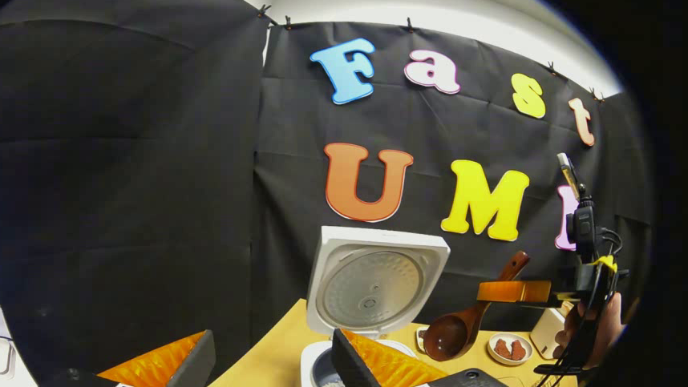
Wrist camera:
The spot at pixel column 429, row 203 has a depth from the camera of 0.883 m.
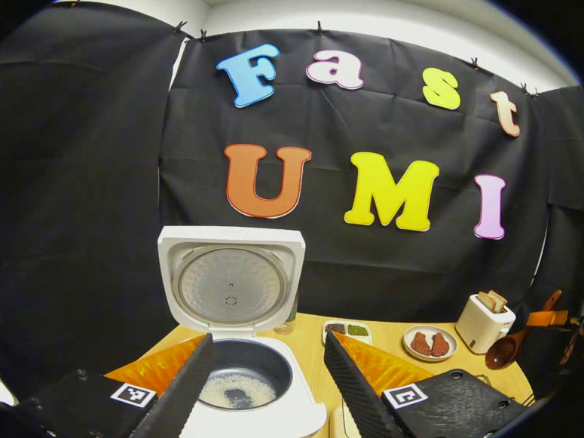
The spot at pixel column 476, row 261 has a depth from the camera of 0.743 m.
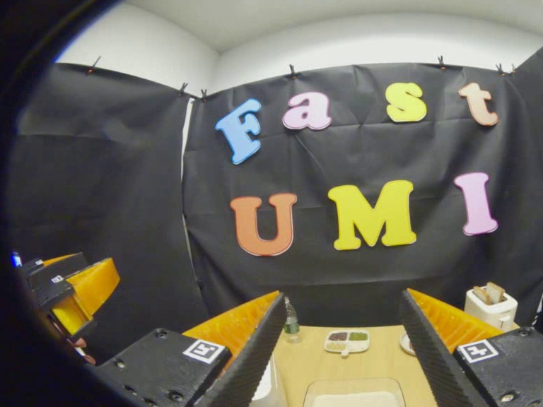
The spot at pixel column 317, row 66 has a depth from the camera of 1.187 m.
